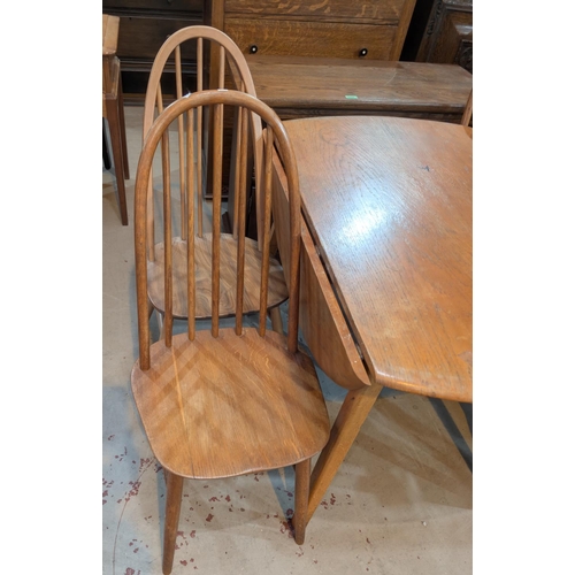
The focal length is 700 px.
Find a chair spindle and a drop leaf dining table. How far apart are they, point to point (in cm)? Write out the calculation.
Chair spindle: at (167, 236), depth: about 149.1 cm
Drop leaf dining table: at (384, 261), depth: about 152.7 cm
Difference in the image plane: about 47.1 cm
Depth difference = 152.7 - 149.1 = 3.6 cm
Total distance = sqrt(difference in the image plane^2 + depth difference^2) = sqrt(47.1^2 + 3.6^2) = 47.2 cm
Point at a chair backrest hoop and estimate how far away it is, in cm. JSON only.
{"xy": [144, 204], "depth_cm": 141.5}
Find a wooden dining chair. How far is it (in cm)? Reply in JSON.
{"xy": [238, 362], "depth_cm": 163.8}
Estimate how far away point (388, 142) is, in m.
1.942
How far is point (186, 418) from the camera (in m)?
1.505
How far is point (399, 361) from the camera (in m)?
1.337
